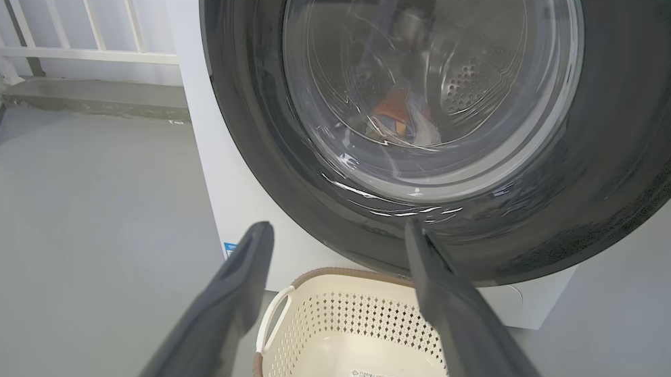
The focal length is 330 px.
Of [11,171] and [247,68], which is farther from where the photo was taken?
[11,171]

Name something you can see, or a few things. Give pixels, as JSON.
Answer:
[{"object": "clothes", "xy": [394, 118]}]

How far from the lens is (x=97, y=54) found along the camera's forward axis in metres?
1.145

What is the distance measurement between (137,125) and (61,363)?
930mm

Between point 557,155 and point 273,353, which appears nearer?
point 557,155

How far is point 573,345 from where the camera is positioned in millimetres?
525

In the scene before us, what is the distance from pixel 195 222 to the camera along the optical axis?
2.566 feet

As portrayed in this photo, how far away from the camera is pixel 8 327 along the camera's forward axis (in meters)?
0.550

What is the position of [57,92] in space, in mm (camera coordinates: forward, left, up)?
(1213, 1043, 361)

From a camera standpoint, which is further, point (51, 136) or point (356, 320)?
point (51, 136)

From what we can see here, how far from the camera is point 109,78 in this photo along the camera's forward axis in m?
1.251

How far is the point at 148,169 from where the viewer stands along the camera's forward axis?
970mm

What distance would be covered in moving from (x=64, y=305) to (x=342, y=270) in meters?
0.506

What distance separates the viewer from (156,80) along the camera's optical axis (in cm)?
122.4

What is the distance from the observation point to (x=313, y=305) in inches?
20.59

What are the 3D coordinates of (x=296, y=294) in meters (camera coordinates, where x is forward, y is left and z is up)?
(0.488, 0.057, -0.154)

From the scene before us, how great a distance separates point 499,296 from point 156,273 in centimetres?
62.2

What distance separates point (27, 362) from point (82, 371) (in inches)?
3.72
